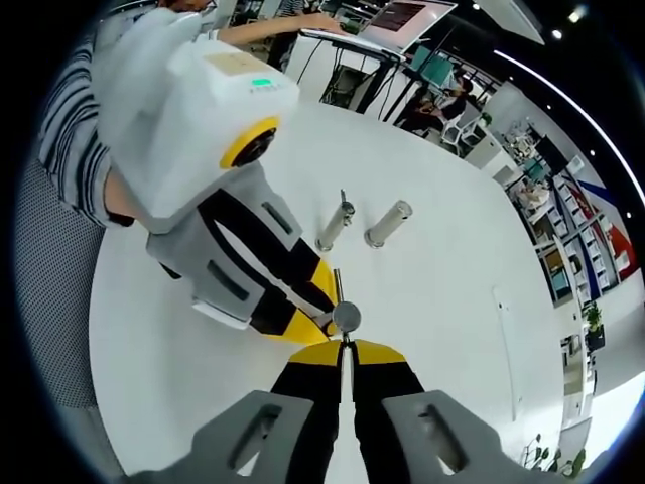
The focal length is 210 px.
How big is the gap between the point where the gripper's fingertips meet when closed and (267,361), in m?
0.07

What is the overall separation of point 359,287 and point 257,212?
0.13 metres

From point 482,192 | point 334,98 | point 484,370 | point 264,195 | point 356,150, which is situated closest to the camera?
point 264,195

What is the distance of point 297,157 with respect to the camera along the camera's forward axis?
0.896 feet

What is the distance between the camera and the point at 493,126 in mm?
3392

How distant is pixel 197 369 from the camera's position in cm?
11.9

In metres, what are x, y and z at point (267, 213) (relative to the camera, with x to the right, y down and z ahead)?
(-0.041, -0.020, 0.124)

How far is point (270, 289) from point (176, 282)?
0.11 meters

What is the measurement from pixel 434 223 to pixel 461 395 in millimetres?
267

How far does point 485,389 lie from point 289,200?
384mm

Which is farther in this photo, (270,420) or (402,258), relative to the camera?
(402,258)

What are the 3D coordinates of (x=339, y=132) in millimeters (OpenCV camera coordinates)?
(7, -207, 349)

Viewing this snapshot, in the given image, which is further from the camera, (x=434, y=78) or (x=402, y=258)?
(x=434, y=78)

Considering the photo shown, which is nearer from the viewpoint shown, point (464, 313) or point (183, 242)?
point (183, 242)

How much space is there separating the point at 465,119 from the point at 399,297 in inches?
100.72

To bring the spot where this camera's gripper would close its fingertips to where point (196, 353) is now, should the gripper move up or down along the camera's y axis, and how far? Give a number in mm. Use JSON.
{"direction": "down", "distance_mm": 22}

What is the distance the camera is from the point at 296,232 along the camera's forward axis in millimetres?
138

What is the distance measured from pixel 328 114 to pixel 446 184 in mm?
301

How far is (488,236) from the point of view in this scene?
0.40 meters

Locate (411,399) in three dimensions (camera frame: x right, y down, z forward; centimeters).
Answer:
(2.5, 4.9, 5.2)

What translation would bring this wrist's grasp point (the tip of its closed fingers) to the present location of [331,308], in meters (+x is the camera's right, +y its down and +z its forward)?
(-0.007, -0.018, 0.022)

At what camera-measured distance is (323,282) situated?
0.14 metres

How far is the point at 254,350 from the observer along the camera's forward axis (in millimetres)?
147

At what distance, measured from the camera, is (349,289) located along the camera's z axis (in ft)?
0.68

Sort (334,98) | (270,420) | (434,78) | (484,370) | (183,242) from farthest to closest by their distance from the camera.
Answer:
1. (334,98)
2. (434,78)
3. (484,370)
4. (183,242)
5. (270,420)

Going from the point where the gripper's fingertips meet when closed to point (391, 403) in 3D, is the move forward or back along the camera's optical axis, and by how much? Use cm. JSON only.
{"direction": "back", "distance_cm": 7.3}

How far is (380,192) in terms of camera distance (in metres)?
0.30
